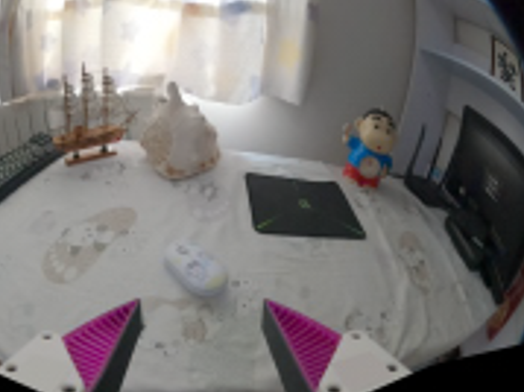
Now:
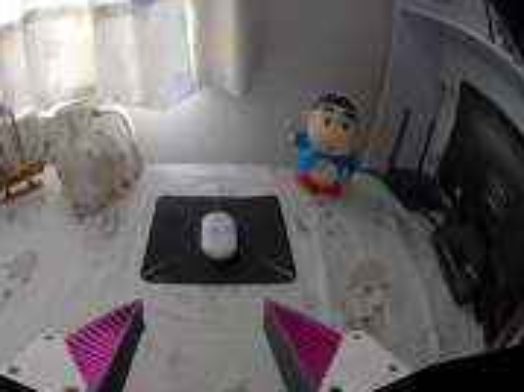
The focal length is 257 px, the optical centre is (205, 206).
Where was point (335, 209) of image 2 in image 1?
[376, 196]
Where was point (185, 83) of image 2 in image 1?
[256, 86]
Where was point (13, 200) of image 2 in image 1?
[82, 163]
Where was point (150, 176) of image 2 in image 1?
[230, 158]
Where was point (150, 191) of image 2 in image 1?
[235, 169]
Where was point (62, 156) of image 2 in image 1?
[160, 123]
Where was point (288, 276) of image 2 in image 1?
[360, 235]
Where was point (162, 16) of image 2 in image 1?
[250, 25]
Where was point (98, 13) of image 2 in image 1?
[187, 9]
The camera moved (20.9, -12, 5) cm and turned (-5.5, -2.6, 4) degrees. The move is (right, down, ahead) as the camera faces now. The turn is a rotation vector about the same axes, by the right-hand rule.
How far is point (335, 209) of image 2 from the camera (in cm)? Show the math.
Same point in image 1: (376, 196)
Lens distortion: too large to triangulate
Depth ≈ 50.9 cm
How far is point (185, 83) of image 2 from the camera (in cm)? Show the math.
Same point in image 1: (256, 86)
Lens distortion: too large to triangulate
Depth ≈ 61.5 cm
